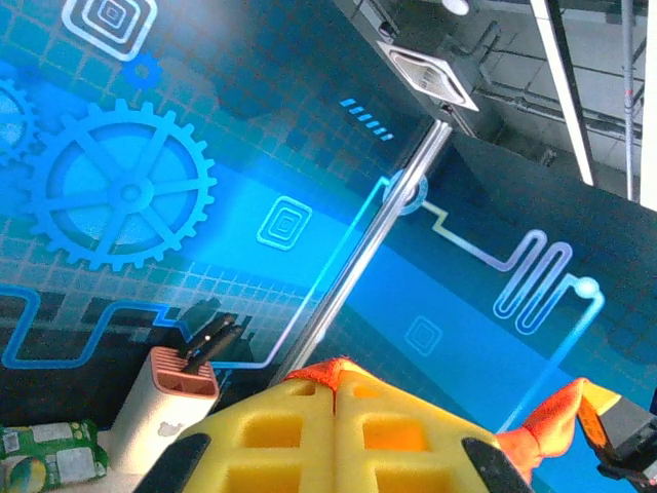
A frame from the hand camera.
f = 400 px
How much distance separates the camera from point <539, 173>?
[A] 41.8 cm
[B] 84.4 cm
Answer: [B] 84.4 cm
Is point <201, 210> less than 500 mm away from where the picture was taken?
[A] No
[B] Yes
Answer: [A] No
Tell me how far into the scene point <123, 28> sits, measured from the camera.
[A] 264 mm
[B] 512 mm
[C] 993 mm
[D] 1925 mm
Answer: [B] 512 mm
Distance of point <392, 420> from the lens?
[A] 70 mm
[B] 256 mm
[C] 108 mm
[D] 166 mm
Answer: [A] 70 mm
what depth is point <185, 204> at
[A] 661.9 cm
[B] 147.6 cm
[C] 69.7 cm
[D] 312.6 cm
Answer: [C] 69.7 cm
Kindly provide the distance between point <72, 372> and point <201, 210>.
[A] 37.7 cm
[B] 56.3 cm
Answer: [A] 37.7 cm
